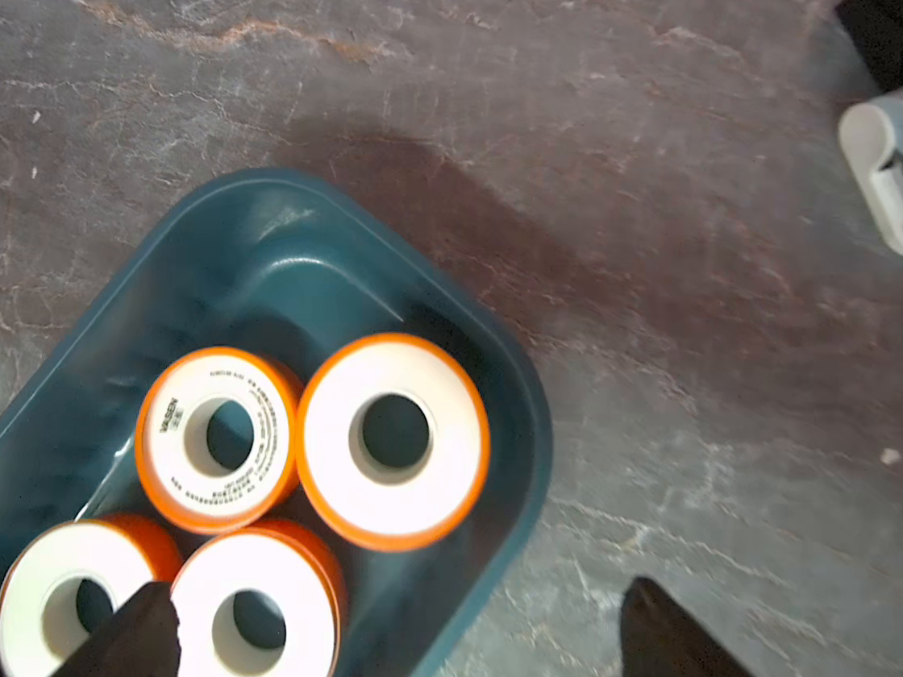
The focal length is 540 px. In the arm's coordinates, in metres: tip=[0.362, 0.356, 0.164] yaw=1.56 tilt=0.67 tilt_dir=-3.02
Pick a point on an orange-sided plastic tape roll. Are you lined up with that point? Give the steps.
Orange-sided plastic tape roll: at (393, 508)
Going straight down, the gripper lands at: (422, 523)
Error right in the image: about -0.010 m
Error up in the image: about 0.004 m
Image right, in the arm's axes = (cos(yaw), sin(yaw)) = (cos(1.56), sin(1.56)) = (0.011, 1.000)
Image up, in the arm's axes = (-sin(yaw), cos(yaw)) = (-1.000, 0.011)
Move = error right * image right + error up * image up = -0.010 * (0.011, 1.000) + 0.004 * (-1.000, 0.011) = (-0.004, -0.010) m
New position = tip + move = (0.362, 0.356) + (-0.004, -0.010) = (0.358, 0.346) m
Length of the move = sqrt((-0.004)^2 + (-0.010)^2) = 0.011 m
Lined up (within 0.02 m)? 0.011 < 0.02, so yes
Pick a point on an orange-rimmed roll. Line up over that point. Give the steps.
Orange-rimmed roll: at (210, 499)
Going straight down, the gripper lands at: (422, 523)
Error right in the image: about -0.089 m
Error up in the image: about 0.003 m
Image right, in the arm's axes = (cos(yaw), sin(yaw)) = (cos(1.56), sin(1.56)) = (0.011, 1.000)
Image up, in the arm's axes = (-sin(yaw), cos(yaw)) = (-1.000, 0.011)
Move = error right * image right + error up * image up = -0.089 * (0.011, 1.000) + 0.003 * (-1.000, 0.011) = (-0.004, -0.089) m
New position = tip + move = (0.362, 0.356) + (-0.004, -0.089) = (0.358, 0.267) m
Length of the move = sqrt((-0.004)^2 + (-0.089)^2) = 0.089 m
Already lined up (within 0.02 m)? 0.089 >= 0.02, so no
